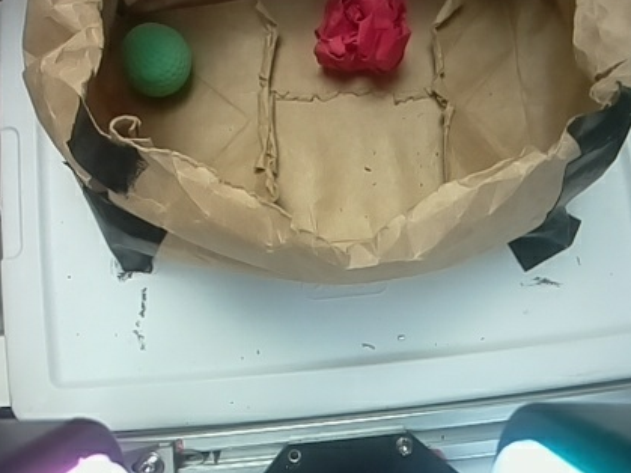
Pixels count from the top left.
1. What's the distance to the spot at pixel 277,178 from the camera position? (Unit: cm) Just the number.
30
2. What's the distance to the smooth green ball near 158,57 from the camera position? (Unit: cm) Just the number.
28
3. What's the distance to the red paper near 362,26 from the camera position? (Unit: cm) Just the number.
27
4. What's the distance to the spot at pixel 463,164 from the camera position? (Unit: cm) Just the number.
30
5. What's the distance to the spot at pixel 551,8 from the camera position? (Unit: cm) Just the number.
30
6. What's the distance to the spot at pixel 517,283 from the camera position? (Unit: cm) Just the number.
30
